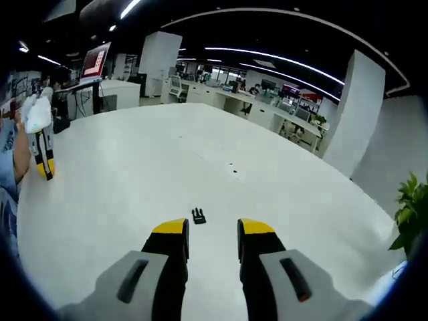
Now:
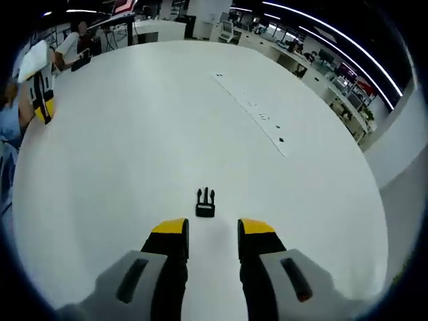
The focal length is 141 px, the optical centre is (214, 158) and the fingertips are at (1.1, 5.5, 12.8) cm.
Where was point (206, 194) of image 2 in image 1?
[197, 211]
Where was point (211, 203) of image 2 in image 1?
[202, 216]
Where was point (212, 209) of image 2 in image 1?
[204, 219]
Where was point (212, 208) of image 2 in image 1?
[203, 218]
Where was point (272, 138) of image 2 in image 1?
[229, 172]
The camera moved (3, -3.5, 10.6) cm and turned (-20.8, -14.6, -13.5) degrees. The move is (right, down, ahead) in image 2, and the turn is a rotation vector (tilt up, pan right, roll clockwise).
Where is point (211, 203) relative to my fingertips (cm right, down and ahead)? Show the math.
Same point in image 1: (202, 216)
Lens distortion: too large to triangulate
Depth by eye: about 14.4 cm
Right of the camera = (x - centre x) * depth / focal length = (211 - 214) * 14.4 / 141 = -0.3 cm
Down from the camera = (y - centre y) * depth / focal length = (203 - 158) * 14.4 / 141 = 4.6 cm
Offset = (right, down, depth) - fingertips = (-0.3, 4.6, 14.4) - (1.1, 5.5, 12.8) = (-1.4, -0.9, 1.6) cm
Would closing now pinch that exact spot? no
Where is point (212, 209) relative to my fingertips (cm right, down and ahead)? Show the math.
Same point in image 1: (204, 219)
Lens distortion: too large to triangulate
Depth by eye: about 13.7 cm
Right of the camera: about -0.1 cm
Down from the camera: about 5.2 cm
Offset = (right, down, depth) - fingertips = (-0.1, 5.2, 13.7) - (1.1, 5.5, 12.8) = (-1.2, -0.3, 0.9) cm
Would closing now pinch that exact spot? maybe
